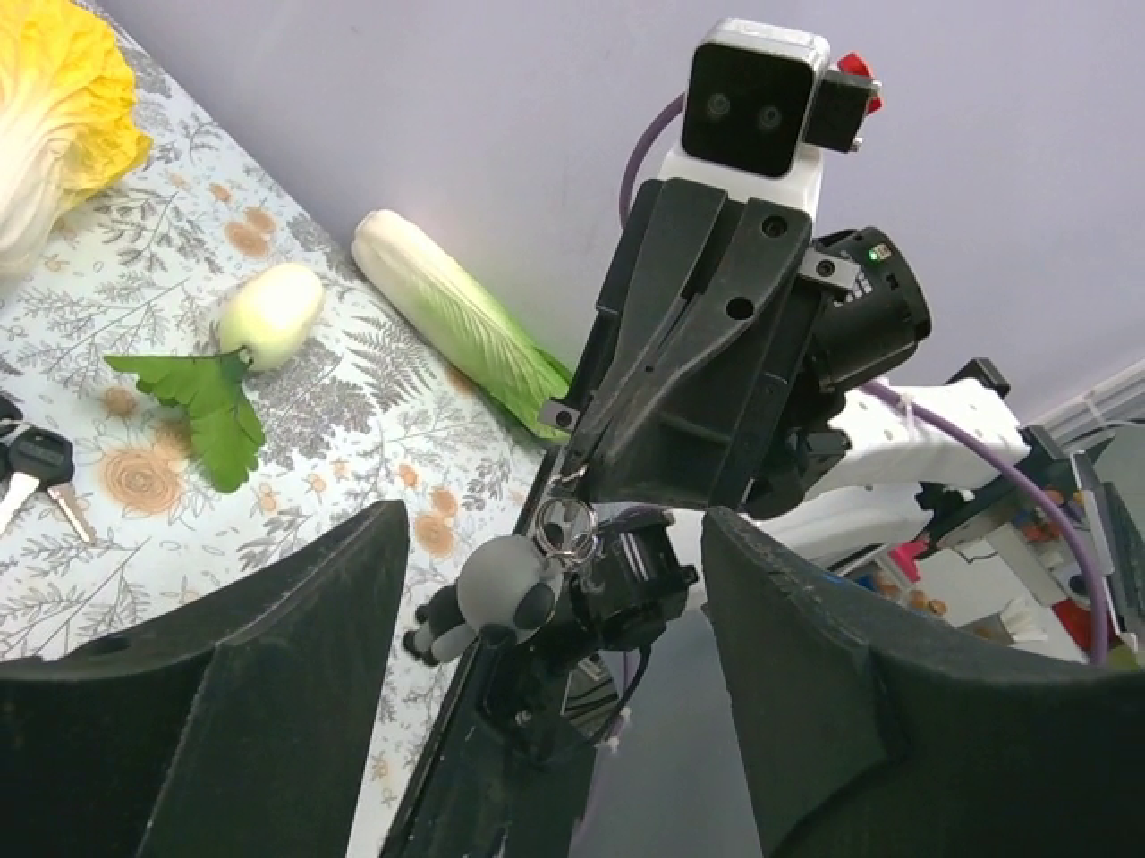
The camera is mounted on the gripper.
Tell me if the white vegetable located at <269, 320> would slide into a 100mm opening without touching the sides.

Yes.

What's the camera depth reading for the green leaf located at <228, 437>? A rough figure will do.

Looks like 456mm.

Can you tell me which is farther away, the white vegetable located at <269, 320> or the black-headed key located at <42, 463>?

The white vegetable, by depth.

